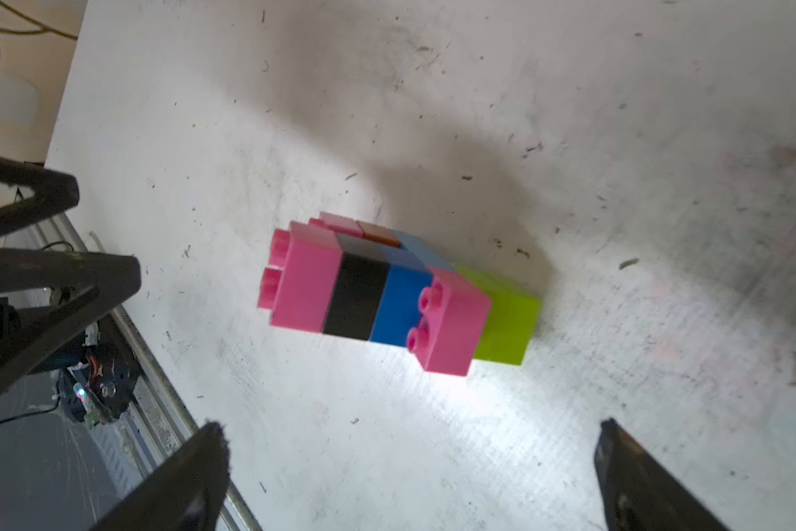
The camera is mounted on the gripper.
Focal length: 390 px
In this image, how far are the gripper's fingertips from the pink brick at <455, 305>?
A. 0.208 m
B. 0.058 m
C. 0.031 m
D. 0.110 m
B
